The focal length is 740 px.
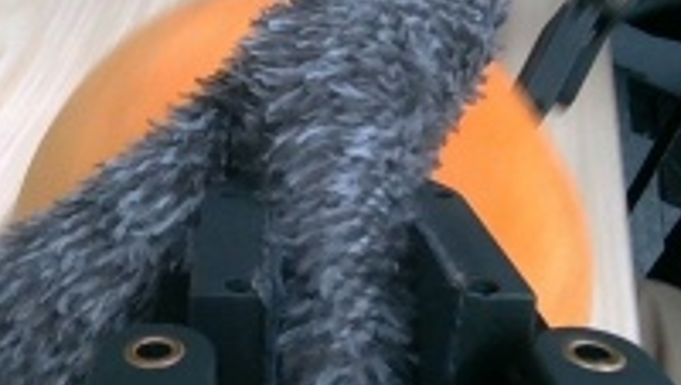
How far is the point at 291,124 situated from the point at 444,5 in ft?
0.122

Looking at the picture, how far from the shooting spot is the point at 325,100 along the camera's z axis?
10.1 centimetres

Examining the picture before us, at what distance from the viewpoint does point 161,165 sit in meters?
0.099

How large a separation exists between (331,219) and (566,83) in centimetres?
11.7

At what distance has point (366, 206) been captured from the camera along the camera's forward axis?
0.092 m

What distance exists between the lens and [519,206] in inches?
5.49

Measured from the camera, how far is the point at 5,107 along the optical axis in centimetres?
22.3

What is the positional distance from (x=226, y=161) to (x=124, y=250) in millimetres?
21

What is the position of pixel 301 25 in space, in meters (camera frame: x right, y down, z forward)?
(-0.006, -0.026, 0.114)

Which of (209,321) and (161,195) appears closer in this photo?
(209,321)

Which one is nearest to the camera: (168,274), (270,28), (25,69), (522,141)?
(168,274)

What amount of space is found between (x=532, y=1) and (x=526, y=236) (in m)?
0.259

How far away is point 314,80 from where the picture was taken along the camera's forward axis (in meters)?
0.103

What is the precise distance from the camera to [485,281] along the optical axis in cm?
8.0

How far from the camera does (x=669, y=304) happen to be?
40.3 centimetres

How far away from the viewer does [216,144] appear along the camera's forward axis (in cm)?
10.6

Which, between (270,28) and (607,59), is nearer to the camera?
(270,28)

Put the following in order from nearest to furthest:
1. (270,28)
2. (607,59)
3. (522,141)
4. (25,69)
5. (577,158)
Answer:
(270,28) → (522,141) → (25,69) → (577,158) → (607,59)

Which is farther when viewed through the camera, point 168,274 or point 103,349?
point 168,274

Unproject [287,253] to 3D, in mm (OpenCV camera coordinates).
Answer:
(-7, 7, 90)

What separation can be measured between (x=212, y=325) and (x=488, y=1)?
7.7cm

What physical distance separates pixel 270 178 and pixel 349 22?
3.1cm

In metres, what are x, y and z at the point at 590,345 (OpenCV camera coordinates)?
(0.024, 0.015, 0.075)
